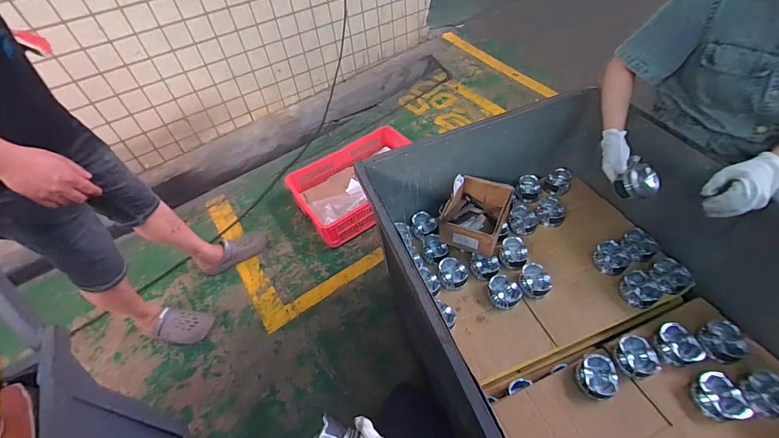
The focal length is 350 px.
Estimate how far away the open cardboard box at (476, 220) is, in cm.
99.3
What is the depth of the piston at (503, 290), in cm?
90.9
